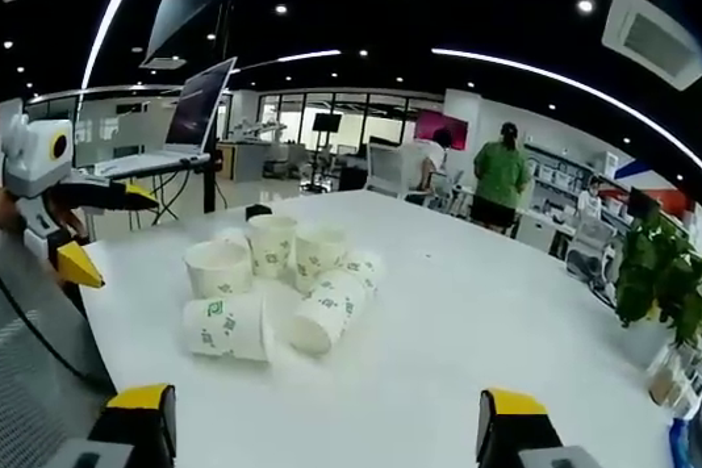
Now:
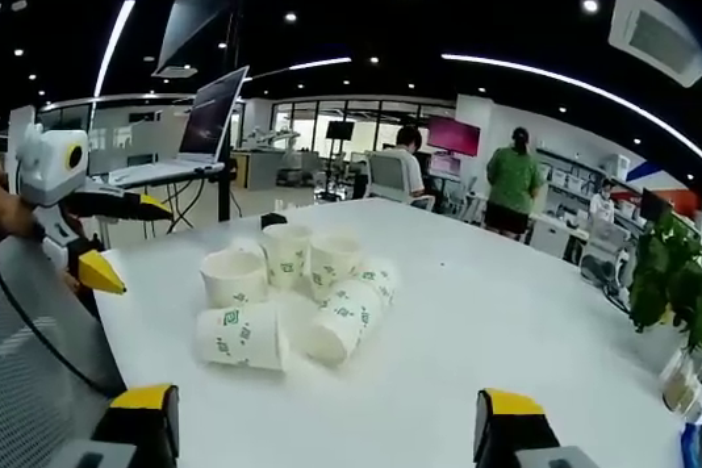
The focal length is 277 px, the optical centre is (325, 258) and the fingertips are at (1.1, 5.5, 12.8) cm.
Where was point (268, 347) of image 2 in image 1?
[253, 338]
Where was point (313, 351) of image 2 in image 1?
[297, 342]
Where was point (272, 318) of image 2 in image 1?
[257, 308]
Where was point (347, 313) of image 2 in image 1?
[332, 304]
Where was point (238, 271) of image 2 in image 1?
[223, 262]
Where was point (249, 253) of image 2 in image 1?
[233, 243]
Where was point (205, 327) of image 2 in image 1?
[190, 318]
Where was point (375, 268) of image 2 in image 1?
[360, 259]
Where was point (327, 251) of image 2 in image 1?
[313, 242]
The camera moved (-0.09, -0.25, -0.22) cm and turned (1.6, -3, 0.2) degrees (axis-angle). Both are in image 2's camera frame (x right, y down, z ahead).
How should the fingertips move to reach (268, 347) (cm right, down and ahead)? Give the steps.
Match in image 1: (253, 338)
Lens distortion: small
With the camera's turn undone = (253, 338) rotated by (-1.6, 3, -0.2) degrees = (268, 346)
Disparity in y = 346 - 347 = -1 px, too small to triangulate
Depth by eye: about 23.3 cm
Right of the camera: about -5.1 cm
Down from the camera: about 7.9 cm
From the fingertips = (right, down, depth) - fingertips = (-5.1, 7.9, 23.3) - (1.1, 5.5, 12.8) = (-6.2, 2.4, 10.5) cm
Would closing now pinch that exact spot? no
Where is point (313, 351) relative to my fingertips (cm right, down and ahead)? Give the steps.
Match in image 1: (297, 342)
Lens distortion: small
With the camera's turn undone = (297, 342) rotated by (-1.6, 3, -0.2) degrees = (312, 350)
Disparity in x = 312 - 313 = -1 px, too small to triangulate
Depth by eye: about 28.4 cm
Right of the camera: about -1.3 cm
Down from the camera: about 10.0 cm
From the fingertips = (right, down, depth) - fingertips = (-1.3, 10.0, 28.4) - (1.1, 5.5, 12.8) = (-2.4, 4.5, 15.6) cm
Would closing now pinch that exact spot? no
